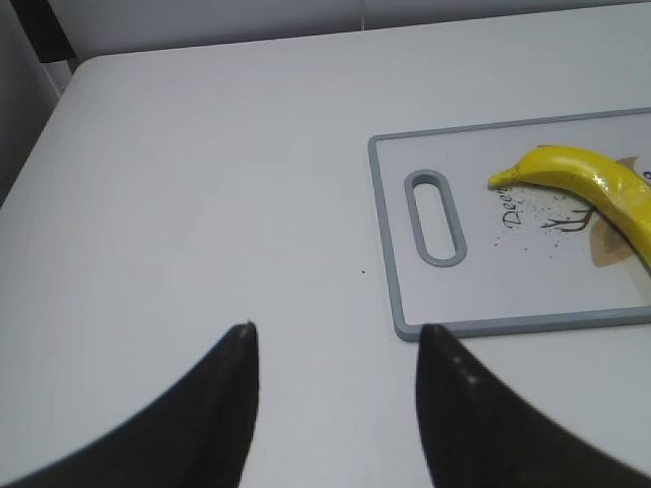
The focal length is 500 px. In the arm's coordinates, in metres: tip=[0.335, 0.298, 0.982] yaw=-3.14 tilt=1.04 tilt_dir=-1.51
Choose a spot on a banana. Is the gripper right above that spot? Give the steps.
Banana: pixel (582, 172)
Going straight down, the gripper lands: below the picture
Offset right in the picture ≈ 0.186 m
Offset up in the picture ≈ 0.245 m
Picture right, in the arm's axes = (cos(yaw), sin(yaw)) = (cos(-3.14), sin(-3.14)) = (-1.000, -0.002)
Picture up, in the arm's axes = (-sin(yaw), cos(yaw)) = (0.002, -1.000)
Move = offset right × picture right + offset up × picture up = 0.186 × (-1.000, -0.002) + 0.245 × (0.002, -1.000) = (-0.186, -0.245) m
Goal = tip + move = (0.335, 0.298) + (-0.186, -0.245) = (0.149, 0.053) m
Distance to move = √((-0.186)² + (-0.245)²) = 0.308 m
Lined up (within 0.02 m)? 0.308 ≥ 0.02, so no
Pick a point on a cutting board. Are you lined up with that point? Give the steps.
Cutting board: pixel (484, 261)
Going straight down, the gripper lands: below the picture
Offset right in the picture ≈ 0.102 m
Offset up in the picture ≈ 0.182 m
Picture right, in the arm's axes = (cos(yaw), sin(yaw)) = (cos(-3.14), sin(-3.14)) = (-1.000, -0.002)
Picture up, in the arm's axes = (-sin(yaw), cos(yaw)) = (0.002, -1.000)
Move = offset right × picture right + offset up × picture up = 0.102 × (-1.000, -0.002) + 0.182 × (0.002, -1.000) = (-0.102, -0.182) m
Goal = tip + move = (0.335, 0.298) + (-0.102, -0.182) = (0.233, 0.116) m
Distance to move = √((-0.102)² + (-0.182)²) = 0.209 m
Lined up (within 0.02 m)? 0.209 ≥ 0.02, so no
